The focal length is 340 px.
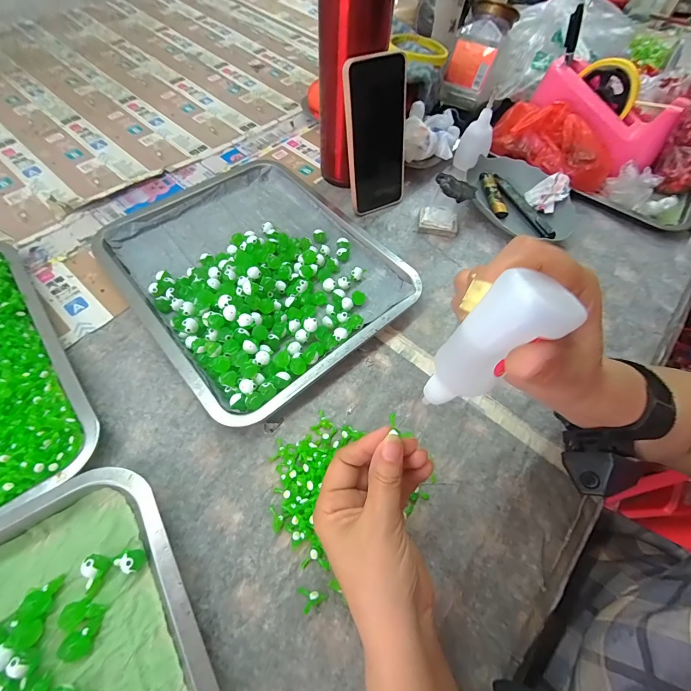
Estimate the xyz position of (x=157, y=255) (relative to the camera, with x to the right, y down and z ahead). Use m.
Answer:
(-0.222, -0.106, 0.402)

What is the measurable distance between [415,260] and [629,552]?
404mm

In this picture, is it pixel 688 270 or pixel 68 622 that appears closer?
pixel 68 622

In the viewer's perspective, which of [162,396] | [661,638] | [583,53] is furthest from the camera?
[583,53]

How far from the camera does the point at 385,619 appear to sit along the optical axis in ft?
0.59

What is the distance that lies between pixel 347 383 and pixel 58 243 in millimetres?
387

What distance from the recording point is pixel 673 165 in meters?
0.49

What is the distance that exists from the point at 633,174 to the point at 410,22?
1.361ft

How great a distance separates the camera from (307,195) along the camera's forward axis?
44.9cm

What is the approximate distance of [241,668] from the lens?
23.1 cm

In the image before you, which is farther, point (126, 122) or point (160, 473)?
point (126, 122)

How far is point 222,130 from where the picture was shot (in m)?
0.54

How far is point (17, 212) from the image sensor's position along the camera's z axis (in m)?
0.43

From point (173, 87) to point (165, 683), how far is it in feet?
2.58

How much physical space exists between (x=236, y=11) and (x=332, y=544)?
1.05 metres

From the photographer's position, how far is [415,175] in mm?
503

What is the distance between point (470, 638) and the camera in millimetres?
243

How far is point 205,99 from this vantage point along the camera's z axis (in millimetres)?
579

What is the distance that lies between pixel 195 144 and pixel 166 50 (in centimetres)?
30.7

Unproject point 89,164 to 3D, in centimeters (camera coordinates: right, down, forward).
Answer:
(-35.8, -25.3, 47.8)

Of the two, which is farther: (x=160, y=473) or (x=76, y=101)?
(x=76, y=101)

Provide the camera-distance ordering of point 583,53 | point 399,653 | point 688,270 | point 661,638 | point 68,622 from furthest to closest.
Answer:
point 583,53 → point 688,270 → point 68,622 → point 661,638 → point 399,653

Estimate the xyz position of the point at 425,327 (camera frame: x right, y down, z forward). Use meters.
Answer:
(0.089, -0.020, 0.378)
